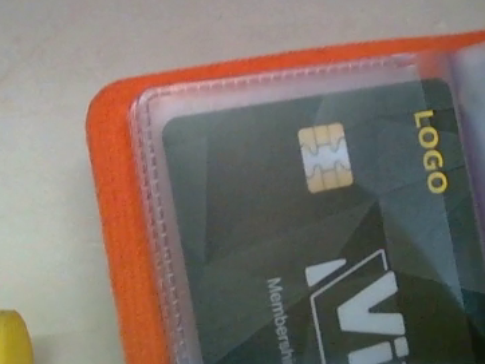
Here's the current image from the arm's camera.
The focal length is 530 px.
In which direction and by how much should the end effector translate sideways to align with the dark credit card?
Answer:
0.6 inches right
